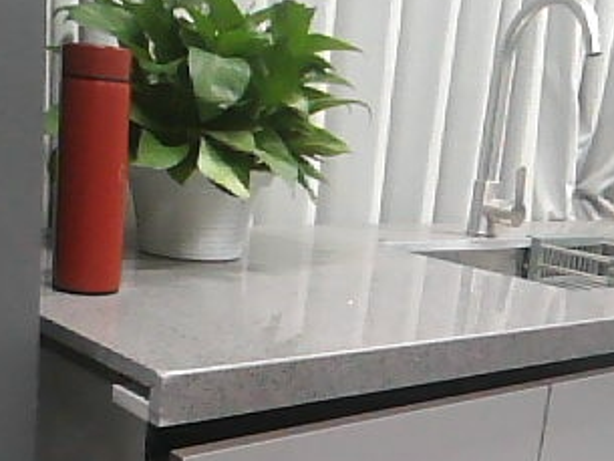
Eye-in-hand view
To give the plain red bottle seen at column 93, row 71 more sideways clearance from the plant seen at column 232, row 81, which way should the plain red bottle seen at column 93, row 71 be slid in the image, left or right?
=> left
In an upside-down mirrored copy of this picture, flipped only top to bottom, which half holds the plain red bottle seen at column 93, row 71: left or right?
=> left
